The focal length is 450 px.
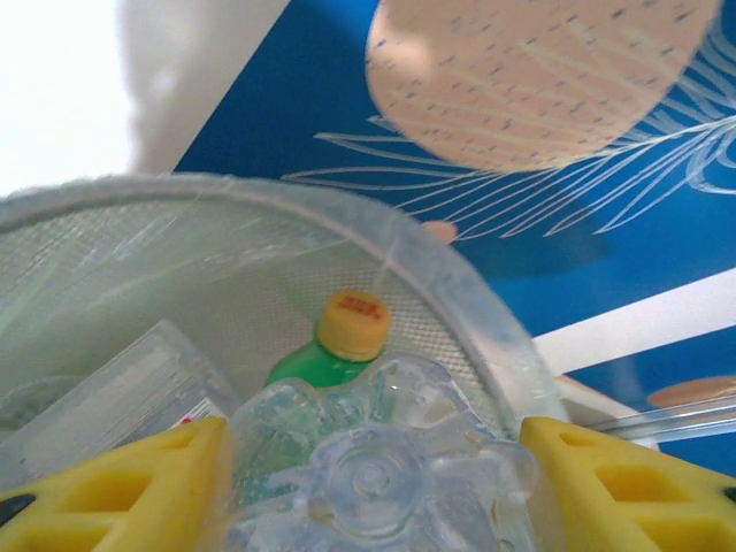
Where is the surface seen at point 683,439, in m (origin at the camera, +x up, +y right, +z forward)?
(-0.265, 0.507, 0.720)

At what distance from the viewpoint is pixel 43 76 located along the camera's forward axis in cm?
25.6

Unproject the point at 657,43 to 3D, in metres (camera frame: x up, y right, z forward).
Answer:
(0.120, 0.149, 0.232)

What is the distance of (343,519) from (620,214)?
13.50 inches

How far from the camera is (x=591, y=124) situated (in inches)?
10.82

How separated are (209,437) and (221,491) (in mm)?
11

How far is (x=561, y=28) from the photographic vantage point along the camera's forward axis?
22.7 centimetres

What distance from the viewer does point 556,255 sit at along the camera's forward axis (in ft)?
1.279

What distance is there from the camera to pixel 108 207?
0.431 feet

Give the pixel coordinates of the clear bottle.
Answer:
[380, 472]

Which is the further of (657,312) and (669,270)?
(657,312)

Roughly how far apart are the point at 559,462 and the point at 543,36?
0.227 m

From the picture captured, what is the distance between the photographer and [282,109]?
27.2 cm

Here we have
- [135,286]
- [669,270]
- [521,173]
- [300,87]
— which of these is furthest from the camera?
[669,270]

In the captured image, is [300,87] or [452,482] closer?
[452,482]

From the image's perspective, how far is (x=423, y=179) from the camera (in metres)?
0.318

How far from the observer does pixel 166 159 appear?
30.7 cm
